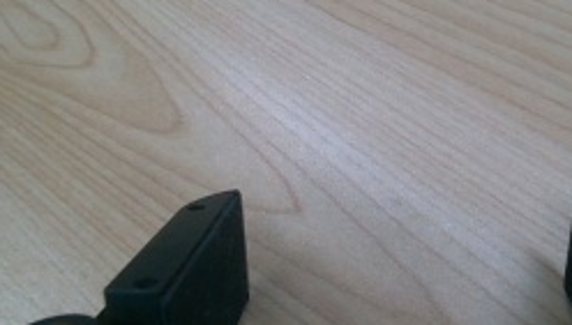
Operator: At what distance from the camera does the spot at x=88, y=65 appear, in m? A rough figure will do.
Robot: 0.15 metres
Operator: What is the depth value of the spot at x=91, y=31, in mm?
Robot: 158 millimetres
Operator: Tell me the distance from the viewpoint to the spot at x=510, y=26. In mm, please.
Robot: 141 millimetres
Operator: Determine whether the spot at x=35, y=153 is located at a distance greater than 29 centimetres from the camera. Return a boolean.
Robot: False
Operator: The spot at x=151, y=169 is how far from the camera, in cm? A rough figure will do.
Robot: 13 centimetres
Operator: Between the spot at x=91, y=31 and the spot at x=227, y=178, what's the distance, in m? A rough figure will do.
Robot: 0.07 metres
